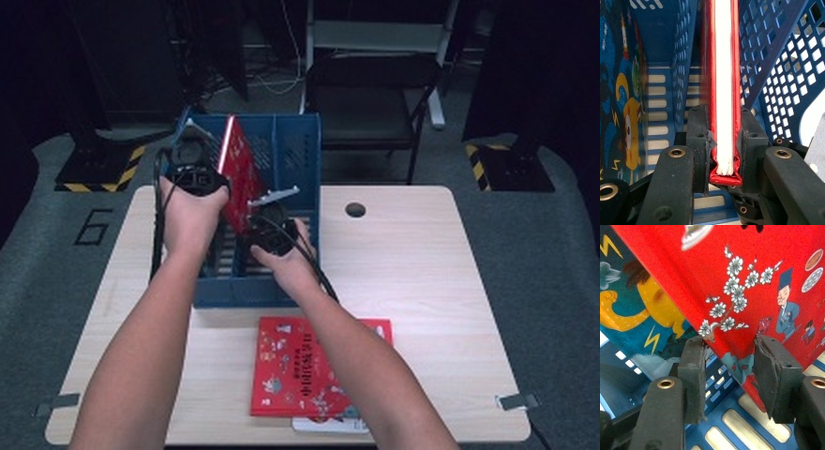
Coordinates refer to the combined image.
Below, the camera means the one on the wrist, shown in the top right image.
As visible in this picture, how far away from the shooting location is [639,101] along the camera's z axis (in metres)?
0.266

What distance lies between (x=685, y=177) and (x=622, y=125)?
0.143 metres

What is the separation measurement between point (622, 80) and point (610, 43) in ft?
0.131

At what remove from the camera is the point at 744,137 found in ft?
0.277

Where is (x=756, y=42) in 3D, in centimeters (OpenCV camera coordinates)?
(4.8, -7.8, 22.9)

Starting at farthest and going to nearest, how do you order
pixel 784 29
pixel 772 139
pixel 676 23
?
pixel 772 139, pixel 676 23, pixel 784 29

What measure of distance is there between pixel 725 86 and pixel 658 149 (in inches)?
10.23

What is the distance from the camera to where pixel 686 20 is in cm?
17.6

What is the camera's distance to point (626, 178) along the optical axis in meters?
0.188

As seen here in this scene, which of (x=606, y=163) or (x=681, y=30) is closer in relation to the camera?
(x=606, y=163)

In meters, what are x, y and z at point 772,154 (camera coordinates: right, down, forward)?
(0.021, 0.015, 0.074)

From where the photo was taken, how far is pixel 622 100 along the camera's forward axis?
0.610ft

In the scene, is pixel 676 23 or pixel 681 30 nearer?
pixel 681 30

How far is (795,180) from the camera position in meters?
0.061

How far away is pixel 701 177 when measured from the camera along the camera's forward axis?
3.23 inches

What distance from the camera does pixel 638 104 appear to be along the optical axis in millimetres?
252

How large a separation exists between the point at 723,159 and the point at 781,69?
28.4 centimetres
